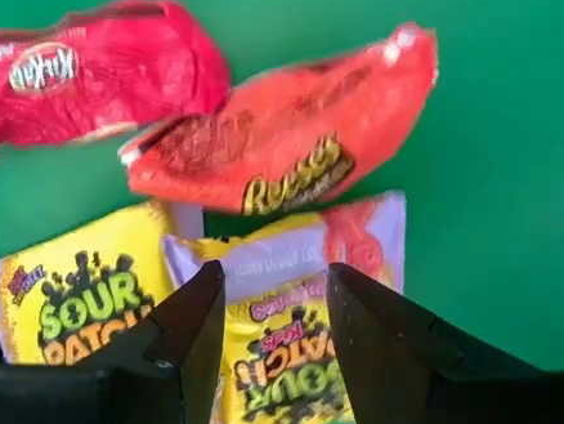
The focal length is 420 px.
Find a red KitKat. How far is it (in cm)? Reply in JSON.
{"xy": [72, 75], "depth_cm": 10.7}
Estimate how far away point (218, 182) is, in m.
0.11
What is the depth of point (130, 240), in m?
0.12
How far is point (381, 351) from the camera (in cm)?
7.2
